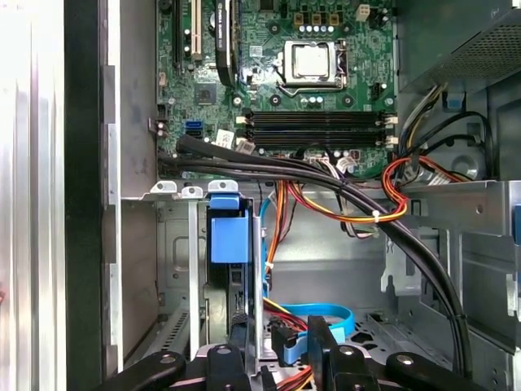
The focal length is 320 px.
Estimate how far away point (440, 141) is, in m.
0.34
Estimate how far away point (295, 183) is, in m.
0.27
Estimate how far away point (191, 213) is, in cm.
18.9
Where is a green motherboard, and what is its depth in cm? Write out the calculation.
Location: (192, 94)
Edge pixels: (157, 78), (393, 78)
Apparent size = 393 − 157 = 236 px
Real size ≈ 24.4 cm
Depth = focal length × real size ÷ apparent size = 320 × 24.4 ÷ 236 = 33.1 cm
